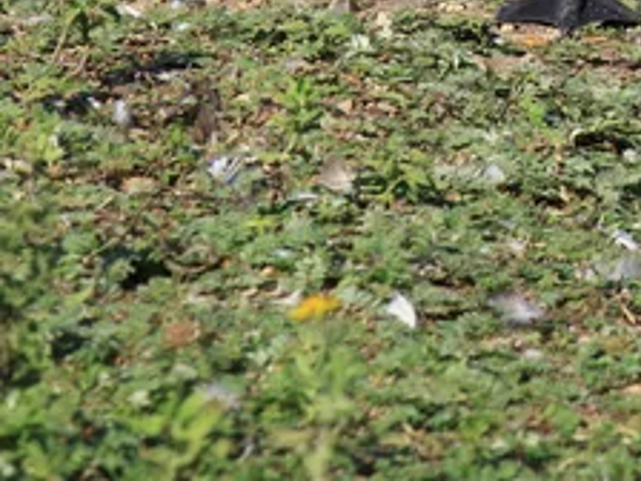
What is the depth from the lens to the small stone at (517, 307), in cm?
930.5
